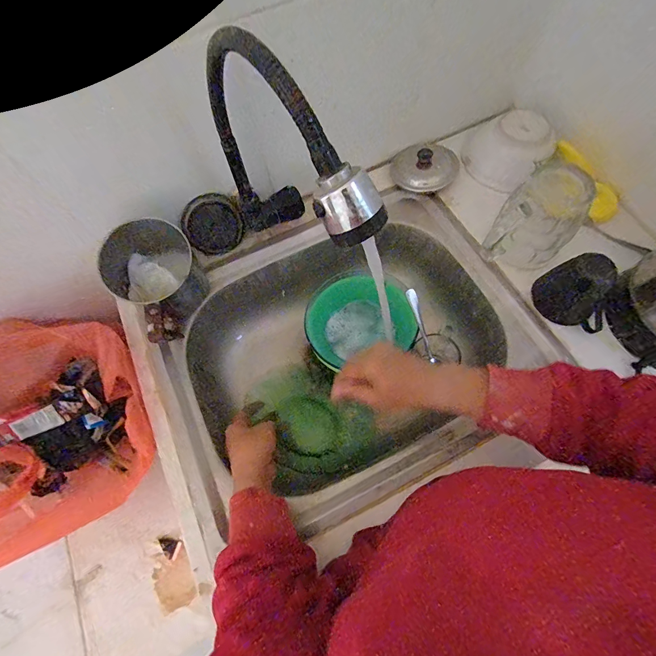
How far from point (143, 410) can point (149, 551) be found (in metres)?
0.221

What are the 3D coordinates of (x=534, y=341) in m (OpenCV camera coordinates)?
(0.275, 0.018, 0.477)

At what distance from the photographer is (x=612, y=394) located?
29.7cm

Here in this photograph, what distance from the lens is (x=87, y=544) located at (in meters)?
0.526

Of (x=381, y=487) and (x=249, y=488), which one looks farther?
(x=381, y=487)

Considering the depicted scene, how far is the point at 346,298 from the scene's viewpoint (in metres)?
0.604

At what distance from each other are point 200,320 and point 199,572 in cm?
31.3

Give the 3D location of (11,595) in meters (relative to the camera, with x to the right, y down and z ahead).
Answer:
(-0.444, 0.376, 0.505)

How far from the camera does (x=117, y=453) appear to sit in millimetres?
489

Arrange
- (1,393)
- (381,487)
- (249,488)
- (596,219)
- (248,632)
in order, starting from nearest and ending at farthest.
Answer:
(248,632), (249,488), (381,487), (1,393), (596,219)

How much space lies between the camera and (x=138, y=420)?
44.4cm

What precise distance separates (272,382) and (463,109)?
1.749 ft

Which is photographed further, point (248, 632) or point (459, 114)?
point (459, 114)

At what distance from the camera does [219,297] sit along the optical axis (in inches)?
21.56

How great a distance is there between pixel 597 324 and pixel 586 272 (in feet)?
0.226

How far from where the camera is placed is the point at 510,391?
33.3cm

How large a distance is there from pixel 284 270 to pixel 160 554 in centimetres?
45.6

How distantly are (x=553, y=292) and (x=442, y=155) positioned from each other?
279 mm

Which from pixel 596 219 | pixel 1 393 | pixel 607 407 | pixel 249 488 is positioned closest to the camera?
pixel 607 407

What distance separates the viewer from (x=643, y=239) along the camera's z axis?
54.0cm

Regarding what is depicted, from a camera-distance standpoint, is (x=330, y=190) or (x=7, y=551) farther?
(x=7, y=551)

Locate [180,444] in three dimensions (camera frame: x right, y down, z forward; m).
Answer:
(-0.182, 0.144, 0.445)

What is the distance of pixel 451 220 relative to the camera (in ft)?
1.827
